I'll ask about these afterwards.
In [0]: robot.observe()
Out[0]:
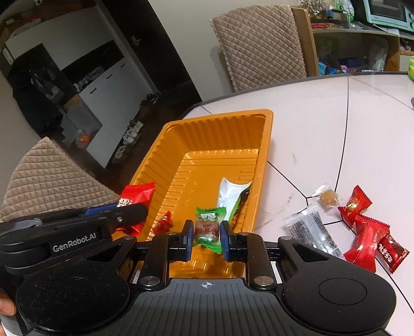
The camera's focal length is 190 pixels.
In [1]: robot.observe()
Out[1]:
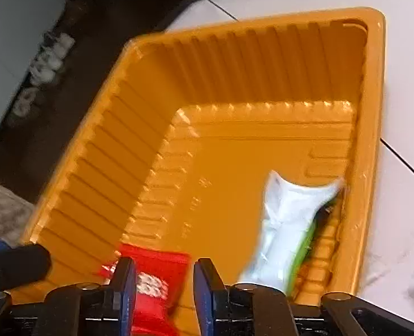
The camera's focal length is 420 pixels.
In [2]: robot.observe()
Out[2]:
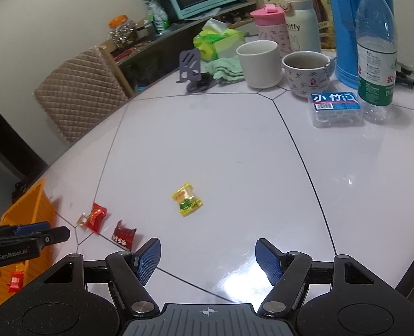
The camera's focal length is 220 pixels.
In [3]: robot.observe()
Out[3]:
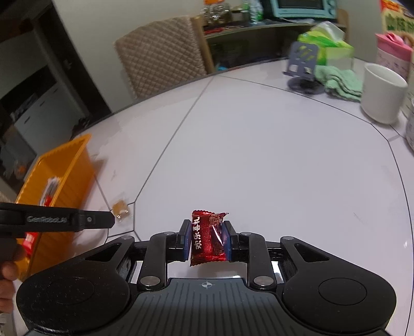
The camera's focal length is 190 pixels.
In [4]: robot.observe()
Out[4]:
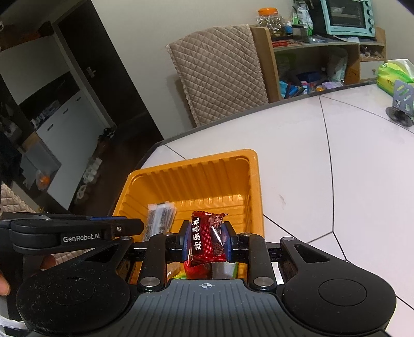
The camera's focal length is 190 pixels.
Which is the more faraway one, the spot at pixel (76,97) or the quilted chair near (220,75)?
spot at pixel (76,97)

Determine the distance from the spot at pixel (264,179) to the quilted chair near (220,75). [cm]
80.6

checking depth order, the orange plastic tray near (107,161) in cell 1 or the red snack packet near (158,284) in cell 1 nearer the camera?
red snack packet

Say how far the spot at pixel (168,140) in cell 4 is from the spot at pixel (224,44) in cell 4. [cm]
67.8

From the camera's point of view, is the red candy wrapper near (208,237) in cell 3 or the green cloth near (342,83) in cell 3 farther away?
green cloth

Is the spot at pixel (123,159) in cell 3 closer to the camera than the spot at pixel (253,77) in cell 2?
yes

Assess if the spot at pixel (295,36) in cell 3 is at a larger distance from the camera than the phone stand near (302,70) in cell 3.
yes

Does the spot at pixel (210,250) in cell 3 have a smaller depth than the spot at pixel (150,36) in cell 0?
yes

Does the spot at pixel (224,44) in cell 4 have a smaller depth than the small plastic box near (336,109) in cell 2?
no

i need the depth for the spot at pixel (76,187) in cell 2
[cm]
44.9

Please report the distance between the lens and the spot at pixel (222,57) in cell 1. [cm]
33.0

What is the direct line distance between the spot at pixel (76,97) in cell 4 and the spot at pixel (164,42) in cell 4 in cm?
194.1

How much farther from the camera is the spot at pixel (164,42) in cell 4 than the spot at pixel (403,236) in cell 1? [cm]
68.8

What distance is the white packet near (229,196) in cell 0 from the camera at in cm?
27.4

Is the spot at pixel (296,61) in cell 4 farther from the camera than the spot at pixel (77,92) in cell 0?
no

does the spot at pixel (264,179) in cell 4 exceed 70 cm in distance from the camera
no

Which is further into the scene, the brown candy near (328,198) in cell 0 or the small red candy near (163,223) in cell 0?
small red candy

